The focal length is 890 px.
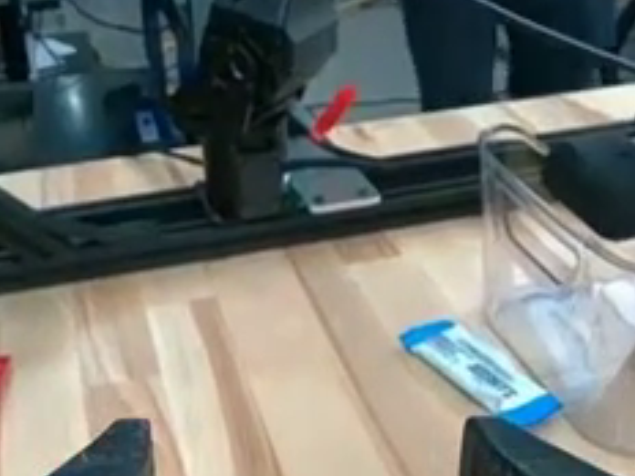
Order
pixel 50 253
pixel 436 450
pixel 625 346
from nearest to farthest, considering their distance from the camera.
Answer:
pixel 625 346, pixel 436 450, pixel 50 253

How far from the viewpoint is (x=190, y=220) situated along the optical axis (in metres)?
0.597

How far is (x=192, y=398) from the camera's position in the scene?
1.513ft

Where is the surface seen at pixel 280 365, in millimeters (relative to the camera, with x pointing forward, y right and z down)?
(485, -21, 70)

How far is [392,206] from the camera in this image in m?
0.615

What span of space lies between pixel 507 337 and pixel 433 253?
104 mm

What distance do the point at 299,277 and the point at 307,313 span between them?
0.041 m

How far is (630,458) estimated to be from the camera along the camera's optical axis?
0.420 m

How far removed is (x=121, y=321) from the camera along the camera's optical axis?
52.5 centimetres

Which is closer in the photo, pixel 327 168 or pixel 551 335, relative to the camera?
pixel 551 335

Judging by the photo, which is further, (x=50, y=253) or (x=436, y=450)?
(x=50, y=253)

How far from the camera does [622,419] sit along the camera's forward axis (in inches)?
16.19

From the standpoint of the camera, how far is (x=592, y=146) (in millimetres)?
430

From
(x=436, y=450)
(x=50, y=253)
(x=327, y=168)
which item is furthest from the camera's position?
(x=327, y=168)

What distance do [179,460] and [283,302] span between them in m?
0.147

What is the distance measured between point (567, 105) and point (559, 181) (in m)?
0.414

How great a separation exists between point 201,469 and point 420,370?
0.133m

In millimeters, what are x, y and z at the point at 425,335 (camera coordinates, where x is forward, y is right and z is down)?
(493, 58, 54)

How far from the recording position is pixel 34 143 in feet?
7.526

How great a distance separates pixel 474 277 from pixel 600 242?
0.543ft

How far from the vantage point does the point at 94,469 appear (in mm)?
86

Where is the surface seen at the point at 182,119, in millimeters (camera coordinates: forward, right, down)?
(557, -85, -73)
